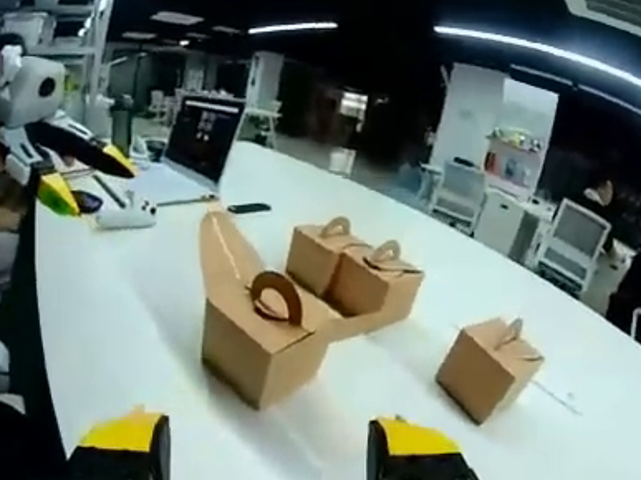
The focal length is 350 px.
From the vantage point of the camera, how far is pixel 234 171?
1.202 metres

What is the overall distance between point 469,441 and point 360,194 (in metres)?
1.044

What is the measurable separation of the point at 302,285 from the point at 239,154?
3.652ft

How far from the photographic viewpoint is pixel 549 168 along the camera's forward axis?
3.428 m

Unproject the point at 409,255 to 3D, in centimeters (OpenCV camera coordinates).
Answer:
(21.4, 3.6, 81.7)

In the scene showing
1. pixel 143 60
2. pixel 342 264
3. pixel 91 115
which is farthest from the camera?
pixel 143 60

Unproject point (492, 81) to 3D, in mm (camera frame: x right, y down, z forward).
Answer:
(2398, -2128, 3992)

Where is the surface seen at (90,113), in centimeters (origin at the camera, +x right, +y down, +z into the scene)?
(-147.6, -87.0, 183.1)

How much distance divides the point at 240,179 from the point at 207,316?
2.736 feet

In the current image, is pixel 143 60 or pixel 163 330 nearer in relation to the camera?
pixel 163 330

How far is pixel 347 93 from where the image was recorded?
16.873 ft

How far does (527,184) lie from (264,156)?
3.110m

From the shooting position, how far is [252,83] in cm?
535.0

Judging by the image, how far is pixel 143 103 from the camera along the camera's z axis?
501.2cm

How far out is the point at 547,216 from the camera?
2.810 metres

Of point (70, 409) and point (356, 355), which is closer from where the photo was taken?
point (70, 409)

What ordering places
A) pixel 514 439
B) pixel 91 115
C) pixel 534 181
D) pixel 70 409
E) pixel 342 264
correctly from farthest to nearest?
1. pixel 534 181
2. pixel 91 115
3. pixel 342 264
4. pixel 514 439
5. pixel 70 409

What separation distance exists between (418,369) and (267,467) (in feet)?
0.821

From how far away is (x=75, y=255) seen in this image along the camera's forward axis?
46.7 cm

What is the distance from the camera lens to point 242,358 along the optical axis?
30.8cm

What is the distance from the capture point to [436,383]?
0.413 metres

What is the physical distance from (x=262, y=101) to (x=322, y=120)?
1.061 m
